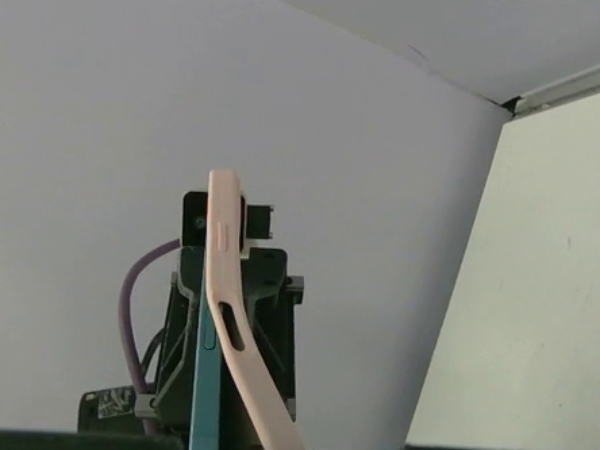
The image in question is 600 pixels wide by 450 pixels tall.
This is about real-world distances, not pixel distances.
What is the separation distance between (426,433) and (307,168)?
33.2 cm

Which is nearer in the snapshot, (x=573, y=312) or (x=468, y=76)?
(x=573, y=312)

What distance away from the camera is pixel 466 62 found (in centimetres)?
65.8

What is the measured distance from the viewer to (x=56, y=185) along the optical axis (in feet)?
1.90

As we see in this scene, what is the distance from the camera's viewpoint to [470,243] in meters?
0.62

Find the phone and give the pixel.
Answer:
(203, 408)

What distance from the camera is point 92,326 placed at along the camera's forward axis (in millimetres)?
582

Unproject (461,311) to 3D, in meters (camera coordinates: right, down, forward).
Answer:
(0.181, 0.097, 0.607)

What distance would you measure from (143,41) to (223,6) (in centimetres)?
10.8

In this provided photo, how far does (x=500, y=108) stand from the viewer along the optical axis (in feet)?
2.26

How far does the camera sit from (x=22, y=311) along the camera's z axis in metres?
0.56

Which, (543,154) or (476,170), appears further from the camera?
(476,170)

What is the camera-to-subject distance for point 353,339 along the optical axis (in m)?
0.66

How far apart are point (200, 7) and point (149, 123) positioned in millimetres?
158

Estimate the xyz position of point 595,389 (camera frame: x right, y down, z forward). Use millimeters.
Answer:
(236, 131, 434)

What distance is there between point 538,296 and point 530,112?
218mm

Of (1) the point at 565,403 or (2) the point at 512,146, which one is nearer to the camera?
(1) the point at 565,403

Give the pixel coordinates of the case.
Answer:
(252, 397)

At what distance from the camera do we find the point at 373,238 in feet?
2.22
